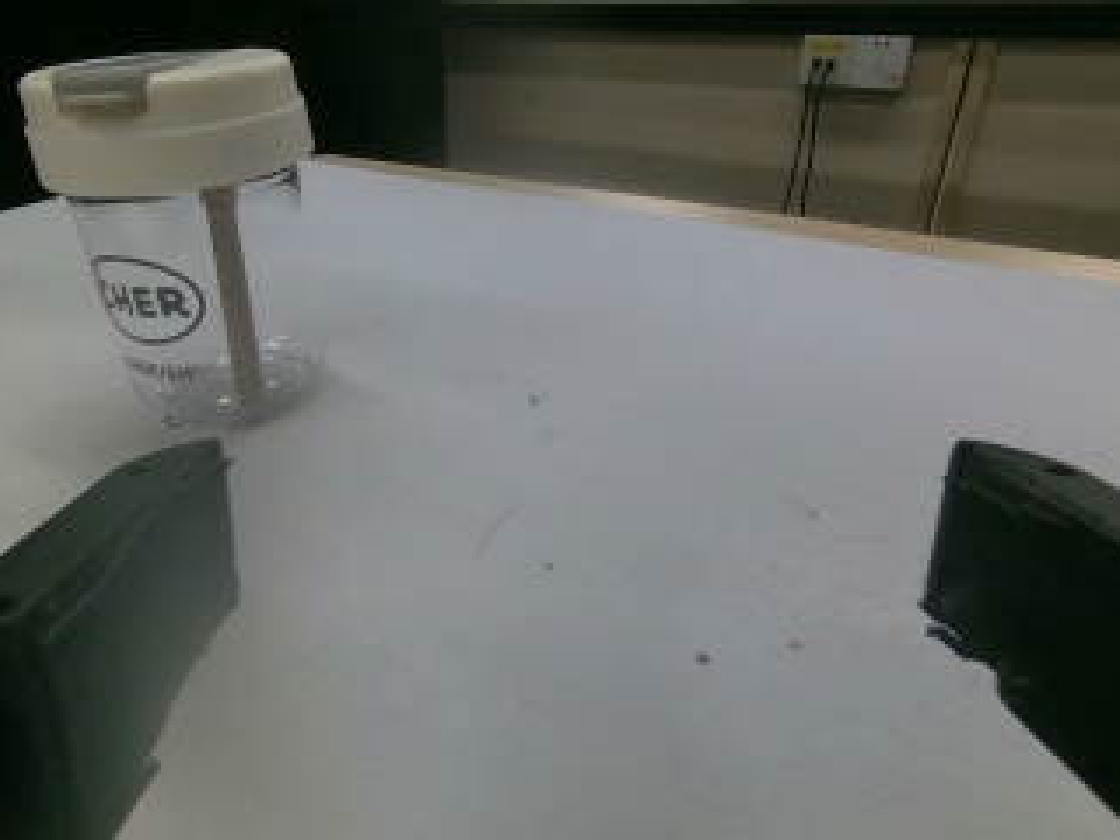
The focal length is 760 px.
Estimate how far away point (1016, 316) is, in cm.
31.8
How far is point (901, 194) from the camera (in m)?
1.36
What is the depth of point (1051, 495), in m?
0.08
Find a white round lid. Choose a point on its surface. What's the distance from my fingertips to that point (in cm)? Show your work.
Where the fingertips would meet: at (570, 463), depth ≈ 11.2 cm
White round lid: at (159, 124), depth ≈ 21.0 cm
Forward = object depth − fingertip depth = 21.0 − 11.2 = 9.8 cm
Right of the fingertips ≈ -10.6 cm
Down from the fingertips ≈ -8.8 cm
Straight-line distance = √(forward² + right² + down²) = √(9.8² + (-10.6)² + (-8.8)²) = 16.9 cm
